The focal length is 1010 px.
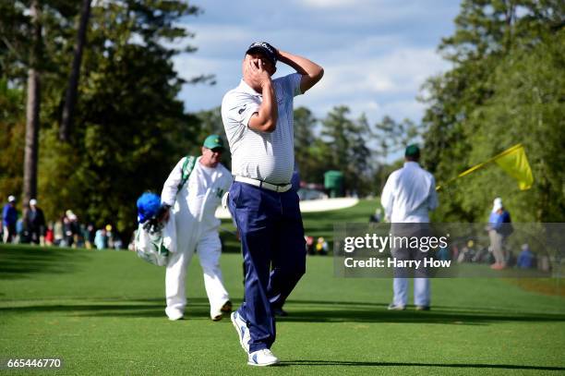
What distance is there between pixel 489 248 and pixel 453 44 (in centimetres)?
4793

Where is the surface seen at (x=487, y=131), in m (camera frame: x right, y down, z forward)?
(9.10, -2.50, 44.75)

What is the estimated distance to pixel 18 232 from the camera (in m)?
40.0

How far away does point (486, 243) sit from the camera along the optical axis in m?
19.2

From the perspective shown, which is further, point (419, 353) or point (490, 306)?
point (490, 306)

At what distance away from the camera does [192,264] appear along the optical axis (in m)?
29.6

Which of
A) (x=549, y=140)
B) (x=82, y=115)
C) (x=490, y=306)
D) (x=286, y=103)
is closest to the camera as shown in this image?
(x=286, y=103)

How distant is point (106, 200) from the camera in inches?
2175

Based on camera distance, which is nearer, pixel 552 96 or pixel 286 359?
pixel 286 359

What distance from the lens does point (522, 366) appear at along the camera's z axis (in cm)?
779

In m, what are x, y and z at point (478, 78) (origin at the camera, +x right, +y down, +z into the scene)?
(12.19, -6.77, 62.75)

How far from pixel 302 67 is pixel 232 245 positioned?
5742 cm

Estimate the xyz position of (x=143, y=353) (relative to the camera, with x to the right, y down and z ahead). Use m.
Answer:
(-1.12, 1.34, 8.16)

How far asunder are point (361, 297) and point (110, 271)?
8.13 metres

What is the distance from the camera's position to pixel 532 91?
41.6 meters

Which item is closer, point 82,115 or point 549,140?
point 549,140

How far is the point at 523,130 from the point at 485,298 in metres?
21.1

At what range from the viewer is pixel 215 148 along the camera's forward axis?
1182 centimetres

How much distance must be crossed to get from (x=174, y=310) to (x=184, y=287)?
0.31 meters

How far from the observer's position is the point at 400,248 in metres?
14.9

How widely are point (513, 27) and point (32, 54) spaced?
2888 centimetres

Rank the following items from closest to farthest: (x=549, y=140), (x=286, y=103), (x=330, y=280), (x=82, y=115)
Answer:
(x=286, y=103), (x=330, y=280), (x=549, y=140), (x=82, y=115)

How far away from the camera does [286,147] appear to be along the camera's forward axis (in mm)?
7516
